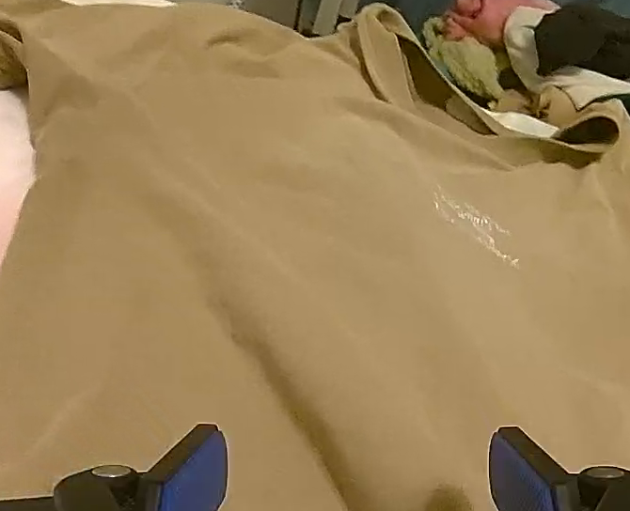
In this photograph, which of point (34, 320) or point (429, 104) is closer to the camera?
point (34, 320)

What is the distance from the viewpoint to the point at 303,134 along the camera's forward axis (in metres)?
0.40

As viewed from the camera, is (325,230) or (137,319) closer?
(137,319)

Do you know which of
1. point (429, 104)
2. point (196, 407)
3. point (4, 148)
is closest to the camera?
point (196, 407)

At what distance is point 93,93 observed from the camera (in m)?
0.37

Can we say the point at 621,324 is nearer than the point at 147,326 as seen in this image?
No

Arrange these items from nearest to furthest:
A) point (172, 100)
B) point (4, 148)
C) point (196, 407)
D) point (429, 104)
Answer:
point (196, 407), point (4, 148), point (172, 100), point (429, 104)

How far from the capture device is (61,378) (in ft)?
0.74

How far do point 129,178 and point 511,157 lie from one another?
298 millimetres

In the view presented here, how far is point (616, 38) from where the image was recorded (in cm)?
113.7

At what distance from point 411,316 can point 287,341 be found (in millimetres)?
58

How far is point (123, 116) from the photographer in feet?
1.21

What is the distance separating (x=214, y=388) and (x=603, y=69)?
1.13m

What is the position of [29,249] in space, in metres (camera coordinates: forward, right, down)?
(0.272, -0.118, -0.003)

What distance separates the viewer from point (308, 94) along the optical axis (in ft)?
1.45

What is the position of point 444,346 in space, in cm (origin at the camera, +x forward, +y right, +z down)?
(27.8, 5.2, 3.7)

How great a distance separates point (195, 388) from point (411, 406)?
0.250 feet

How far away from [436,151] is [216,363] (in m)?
0.27

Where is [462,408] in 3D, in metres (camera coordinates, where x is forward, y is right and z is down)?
(0.247, 0.053, 0.056)

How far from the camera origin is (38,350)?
0.764 ft

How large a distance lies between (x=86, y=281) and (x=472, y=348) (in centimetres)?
15.8

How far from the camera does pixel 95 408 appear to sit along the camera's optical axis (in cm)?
22.0

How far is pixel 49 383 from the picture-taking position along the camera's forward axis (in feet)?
0.73
